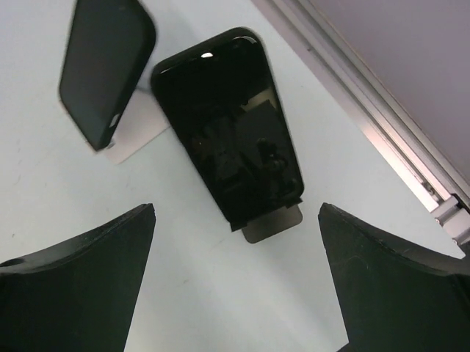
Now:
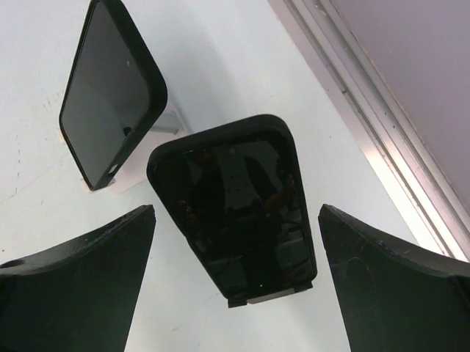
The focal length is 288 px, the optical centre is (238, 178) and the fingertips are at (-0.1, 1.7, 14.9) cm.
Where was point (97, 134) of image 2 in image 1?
[96, 89]
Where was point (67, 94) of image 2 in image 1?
[65, 61]
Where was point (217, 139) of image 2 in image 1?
[203, 49]
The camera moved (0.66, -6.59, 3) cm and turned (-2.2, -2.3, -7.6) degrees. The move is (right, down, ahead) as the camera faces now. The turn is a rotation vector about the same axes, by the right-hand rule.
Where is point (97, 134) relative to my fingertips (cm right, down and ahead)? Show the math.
In image 1: (96, 89)
Lens distortion: small
Without the rotation = (96, 89) rotated by (2.2, 2.3, 7.6) degrees = (122, 61)
Disparity in y = 61 − 134 = -73 px
Pixels from centre = 61 − 178 = -117 px
Depth = (focal length × move down − pixels from centre × move ahead) ÷ disparity = (288 × (-6.59) − (-117) × 3) ÷ (-73) = (-1897.92 − (-351)) ÷ (-73) = -1546.92 ÷ (-73) = 21.2 cm
Right of the camera = (x − centre x) × depth ÷ focal length = (97 − 238) × 21.2 ÷ 288 = -10.4 cm
Down from the camera = (y − centre y) × depth ÷ focal length = (134 − 178) × 21.2 ÷ 288 = -3.2 cm
Offset = (right, down, depth) − fingertips = (-10.4, -3.2, 21.2) − (-0.1, 1.7, 14.9) = (-10.3, -4.9, 6.3) cm
Would the fingertips close on that exact spot? no
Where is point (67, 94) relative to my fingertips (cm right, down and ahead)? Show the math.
In image 1: (65, 61)
Lens distortion: small
Without the rotation = (65, 61) rotated by (2.2, 2.3, 7.6) degrees = (95, 30)
Disparity in y = 30 − 94 = -64 px
Pixels from centre = 30 − 178 = -148 px
Depth = (focal length × move down − pixels from centre × move ahead) ÷ disparity = (288 × (-6.59) − (-148) × 3) ÷ (-64) = (-1897.92 − (-444)) ÷ (-64) = -1453.92 ÷ (-64) = 22.7 cm
Right of the camera ≈ -13.6 cm
Down from the camera ≈ -6.7 cm
Offset = (right, down, depth) − fingertips = (-13.6, -6.7, 22.7) − (-0.1, 1.7, 14.9) = (-13.5, -8.4, 7.8) cm
Would the fingertips close on that exact spot? no
